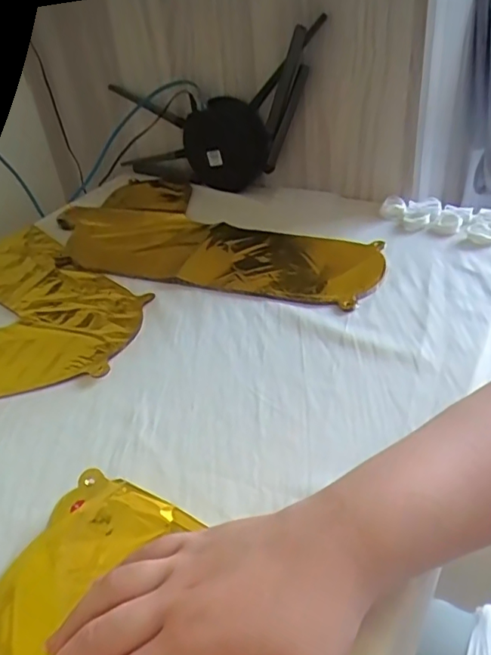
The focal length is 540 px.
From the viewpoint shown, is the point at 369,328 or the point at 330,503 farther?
the point at 369,328

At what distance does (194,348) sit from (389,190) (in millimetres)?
346

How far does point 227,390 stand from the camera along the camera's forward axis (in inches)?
16.33

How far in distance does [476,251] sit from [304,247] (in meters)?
0.171

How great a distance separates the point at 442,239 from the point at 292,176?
8.23 inches

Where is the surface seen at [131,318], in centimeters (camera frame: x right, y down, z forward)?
(-10.5, -0.8, 49.5)

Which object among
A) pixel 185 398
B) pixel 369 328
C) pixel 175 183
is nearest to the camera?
pixel 185 398

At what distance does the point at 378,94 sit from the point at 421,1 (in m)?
0.099

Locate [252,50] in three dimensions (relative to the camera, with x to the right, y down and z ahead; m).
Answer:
(0.008, -0.321, 0.624)

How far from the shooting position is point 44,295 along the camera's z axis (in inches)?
21.35

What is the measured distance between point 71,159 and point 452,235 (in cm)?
59.4

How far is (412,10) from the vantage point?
0.528m

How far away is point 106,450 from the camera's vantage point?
1.236ft

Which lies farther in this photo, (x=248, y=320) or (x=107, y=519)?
(x=248, y=320)

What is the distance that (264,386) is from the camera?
41.3 centimetres

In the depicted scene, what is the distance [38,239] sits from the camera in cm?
63.8

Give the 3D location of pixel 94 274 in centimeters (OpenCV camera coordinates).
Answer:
(-15.7, -5.5, 55.9)

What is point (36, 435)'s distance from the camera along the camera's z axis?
0.390m

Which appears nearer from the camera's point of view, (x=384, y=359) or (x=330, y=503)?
(x=330, y=503)

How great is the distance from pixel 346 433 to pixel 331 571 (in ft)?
0.442

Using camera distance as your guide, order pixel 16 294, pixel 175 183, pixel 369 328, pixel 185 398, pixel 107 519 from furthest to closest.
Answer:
pixel 175 183 → pixel 16 294 → pixel 369 328 → pixel 185 398 → pixel 107 519

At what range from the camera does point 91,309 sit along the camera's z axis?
515 millimetres

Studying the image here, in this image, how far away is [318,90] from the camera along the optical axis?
617mm
